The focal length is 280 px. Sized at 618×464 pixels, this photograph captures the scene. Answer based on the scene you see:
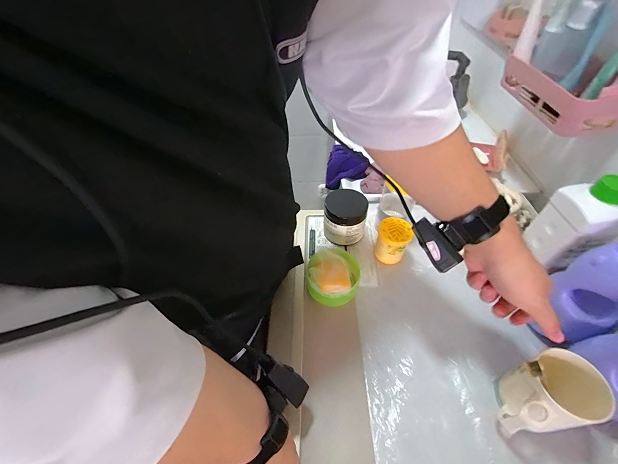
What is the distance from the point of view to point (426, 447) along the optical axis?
38.6 cm

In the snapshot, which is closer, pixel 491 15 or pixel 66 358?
pixel 66 358

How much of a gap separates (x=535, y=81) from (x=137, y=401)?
0.779 metres

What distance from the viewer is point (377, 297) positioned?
536 mm

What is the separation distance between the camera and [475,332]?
486 mm

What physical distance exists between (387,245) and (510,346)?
0.255 m

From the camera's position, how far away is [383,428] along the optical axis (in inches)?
15.81

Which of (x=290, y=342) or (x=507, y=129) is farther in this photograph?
(x=507, y=129)

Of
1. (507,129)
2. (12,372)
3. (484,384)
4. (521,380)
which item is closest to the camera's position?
(12,372)

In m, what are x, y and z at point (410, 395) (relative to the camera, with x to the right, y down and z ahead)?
(0.152, 0.246, 0.426)

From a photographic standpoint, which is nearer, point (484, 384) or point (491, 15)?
point (484, 384)

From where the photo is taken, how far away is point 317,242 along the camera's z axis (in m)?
0.625

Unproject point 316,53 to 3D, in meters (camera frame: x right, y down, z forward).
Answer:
(0.008, -0.170, 0.270)

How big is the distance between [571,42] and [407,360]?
2.154ft

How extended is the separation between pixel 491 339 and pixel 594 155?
1.381ft

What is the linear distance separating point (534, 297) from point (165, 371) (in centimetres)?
37.8

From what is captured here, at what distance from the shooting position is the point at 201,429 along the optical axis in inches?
8.94

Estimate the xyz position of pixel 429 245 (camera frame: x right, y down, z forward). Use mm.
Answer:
(150, 17, 354)

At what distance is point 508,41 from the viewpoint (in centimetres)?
97.6

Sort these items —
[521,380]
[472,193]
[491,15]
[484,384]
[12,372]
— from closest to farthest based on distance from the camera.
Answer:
[12,372]
[472,193]
[521,380]
[484,384]
[491,15]

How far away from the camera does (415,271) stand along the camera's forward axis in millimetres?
575

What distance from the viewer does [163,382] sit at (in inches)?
7.73

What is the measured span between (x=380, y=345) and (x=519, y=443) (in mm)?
213
